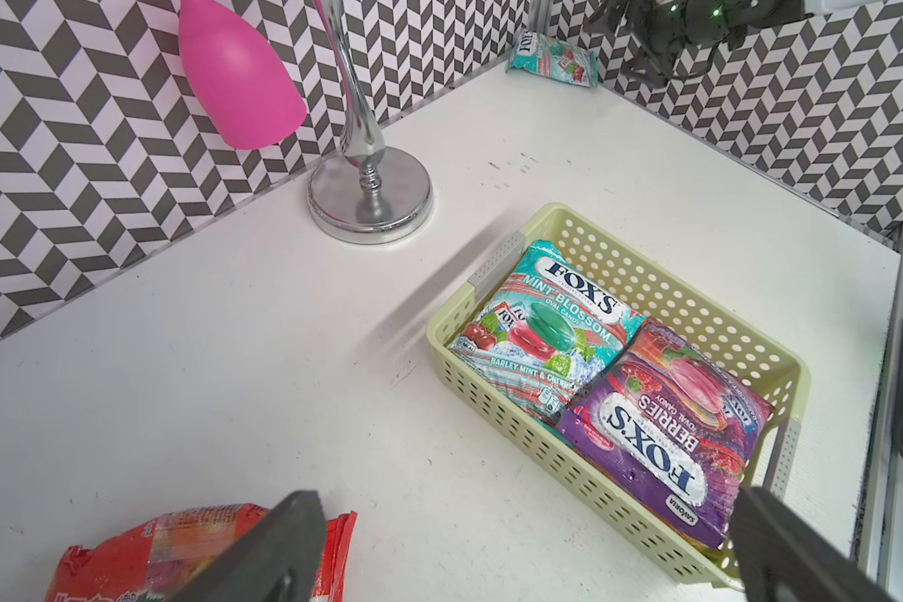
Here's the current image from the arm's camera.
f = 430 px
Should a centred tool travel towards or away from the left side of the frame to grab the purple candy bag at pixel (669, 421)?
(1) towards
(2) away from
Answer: 2
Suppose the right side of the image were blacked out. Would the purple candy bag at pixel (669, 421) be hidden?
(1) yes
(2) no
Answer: 1
